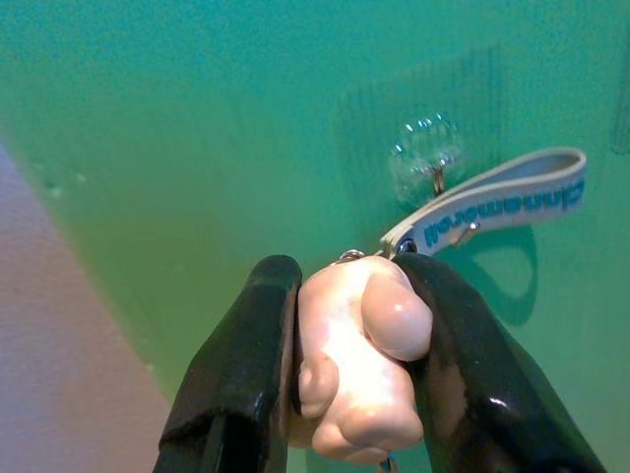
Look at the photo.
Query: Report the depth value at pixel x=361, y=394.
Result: 2.7 in
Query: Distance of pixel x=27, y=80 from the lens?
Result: 3.2 in
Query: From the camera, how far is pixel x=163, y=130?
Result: 3.6 in
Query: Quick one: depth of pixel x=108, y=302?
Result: 4.1 in
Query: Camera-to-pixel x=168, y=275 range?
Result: 4.1 in
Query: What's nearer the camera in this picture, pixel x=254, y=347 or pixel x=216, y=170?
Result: Pixel x=254, y=347
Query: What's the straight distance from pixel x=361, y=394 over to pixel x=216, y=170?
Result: 2.4 in
